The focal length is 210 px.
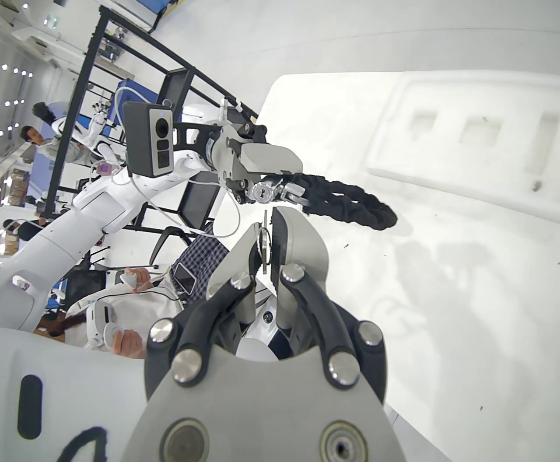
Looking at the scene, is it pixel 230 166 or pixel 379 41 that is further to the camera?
pixel 379 41

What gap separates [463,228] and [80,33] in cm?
693.9

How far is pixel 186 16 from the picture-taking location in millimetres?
3340

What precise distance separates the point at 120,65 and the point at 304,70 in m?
5.149

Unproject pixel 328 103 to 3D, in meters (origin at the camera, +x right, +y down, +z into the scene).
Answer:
(0.146, -0.314, 0.543)

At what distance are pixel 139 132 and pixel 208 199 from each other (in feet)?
3.361

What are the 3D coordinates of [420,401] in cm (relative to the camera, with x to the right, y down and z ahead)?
(25.6, 31.2, 32.8)

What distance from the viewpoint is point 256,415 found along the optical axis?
0.160 ft

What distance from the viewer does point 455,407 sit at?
29.6cm

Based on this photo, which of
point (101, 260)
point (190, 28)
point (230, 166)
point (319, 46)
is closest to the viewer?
point (230, 166)

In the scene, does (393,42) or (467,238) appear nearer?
(467,238)

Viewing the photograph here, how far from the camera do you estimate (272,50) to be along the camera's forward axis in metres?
1.692

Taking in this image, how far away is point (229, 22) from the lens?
2277 mm

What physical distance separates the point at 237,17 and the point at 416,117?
2.824m

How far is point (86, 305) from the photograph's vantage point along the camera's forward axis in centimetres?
78.7

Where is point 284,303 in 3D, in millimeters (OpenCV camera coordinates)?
(4, 35, 88)

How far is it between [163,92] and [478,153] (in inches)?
50.24

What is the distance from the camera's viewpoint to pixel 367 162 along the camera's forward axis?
1.370ft

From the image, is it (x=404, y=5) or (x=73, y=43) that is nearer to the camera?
(x=404, y=5)

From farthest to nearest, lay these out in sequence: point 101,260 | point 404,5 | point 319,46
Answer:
point 101,260
point 319,46
point 404,5

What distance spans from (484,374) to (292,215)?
0.435m

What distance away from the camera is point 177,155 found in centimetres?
31.6

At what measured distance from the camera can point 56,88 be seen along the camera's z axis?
3.971 metres
